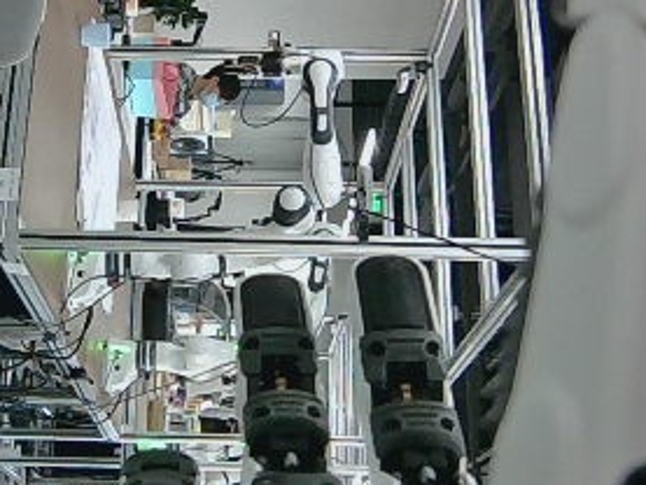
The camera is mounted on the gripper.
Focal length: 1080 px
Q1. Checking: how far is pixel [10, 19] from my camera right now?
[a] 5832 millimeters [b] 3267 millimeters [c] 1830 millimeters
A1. [c] 1830 millimeters

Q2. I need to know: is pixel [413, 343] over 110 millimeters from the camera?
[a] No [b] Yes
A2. [b] Yes

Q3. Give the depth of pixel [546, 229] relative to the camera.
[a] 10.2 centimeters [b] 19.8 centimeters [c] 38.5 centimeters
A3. [a] 10.2 centimeters

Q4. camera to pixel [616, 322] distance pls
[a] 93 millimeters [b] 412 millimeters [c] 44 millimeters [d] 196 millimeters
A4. [a] 93 millimeters

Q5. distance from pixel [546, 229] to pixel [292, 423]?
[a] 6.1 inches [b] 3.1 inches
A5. [a] 6.1 inches

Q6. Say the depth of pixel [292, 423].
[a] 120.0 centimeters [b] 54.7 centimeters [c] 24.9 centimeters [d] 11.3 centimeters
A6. [c] 24.9 centimeters

